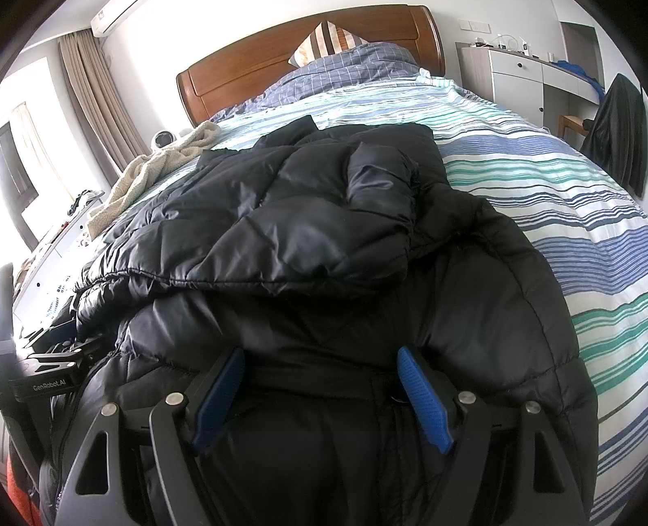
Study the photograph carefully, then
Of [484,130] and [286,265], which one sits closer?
[286,265]

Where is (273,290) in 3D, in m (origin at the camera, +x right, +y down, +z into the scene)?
(-0.020, 0.011, 0.100)

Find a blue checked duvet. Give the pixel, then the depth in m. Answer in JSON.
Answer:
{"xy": [348, 71], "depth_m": 0.968}

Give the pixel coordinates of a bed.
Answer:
(559, 189)

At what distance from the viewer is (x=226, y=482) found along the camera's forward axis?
0.210ft

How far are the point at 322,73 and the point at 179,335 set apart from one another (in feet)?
4.500

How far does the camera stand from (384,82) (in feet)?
2.816

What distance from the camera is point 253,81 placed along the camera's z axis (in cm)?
123.3

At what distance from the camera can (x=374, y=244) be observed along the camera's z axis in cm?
9.8

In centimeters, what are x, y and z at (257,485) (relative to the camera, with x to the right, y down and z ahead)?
(-2.6, 8.5, 6.5)

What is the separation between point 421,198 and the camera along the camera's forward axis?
0.133 meters

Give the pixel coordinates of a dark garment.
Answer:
[621, 128]

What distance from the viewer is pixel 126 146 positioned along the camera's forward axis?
141.9cm

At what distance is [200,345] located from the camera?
0.103 m

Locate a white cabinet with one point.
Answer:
(515, 75)

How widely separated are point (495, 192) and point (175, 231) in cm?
25.0

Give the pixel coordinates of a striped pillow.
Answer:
[324, 37]

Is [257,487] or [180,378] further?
[180,378]

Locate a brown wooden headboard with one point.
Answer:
[273,52]

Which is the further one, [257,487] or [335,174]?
[335,174]

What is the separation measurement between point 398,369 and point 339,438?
0.038 meters

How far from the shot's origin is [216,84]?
1.243 m

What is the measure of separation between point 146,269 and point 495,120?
0.482 m
